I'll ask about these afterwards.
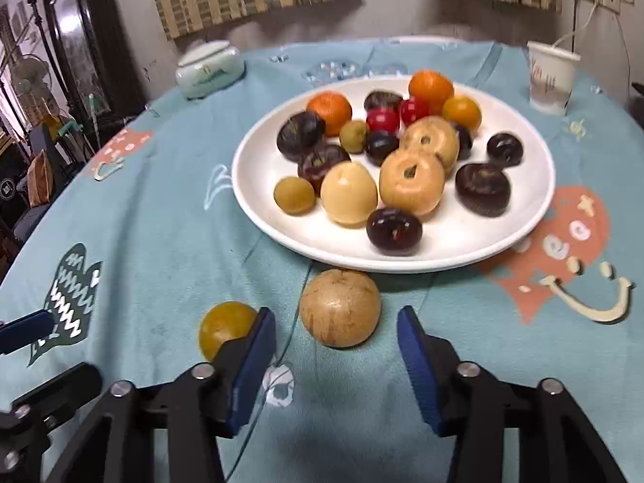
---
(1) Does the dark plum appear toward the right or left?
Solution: right
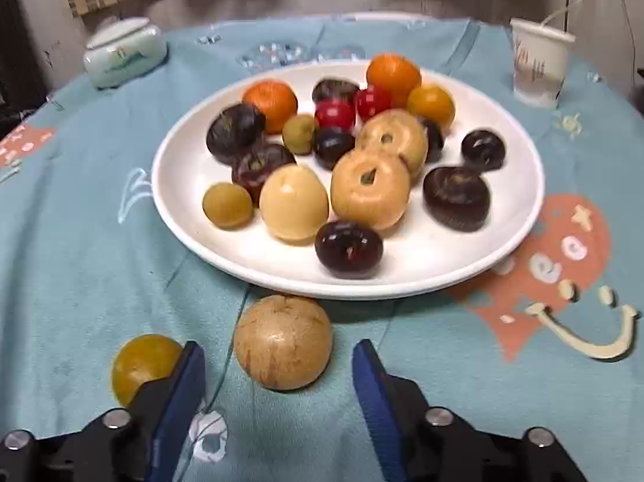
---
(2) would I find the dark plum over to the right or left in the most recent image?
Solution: right
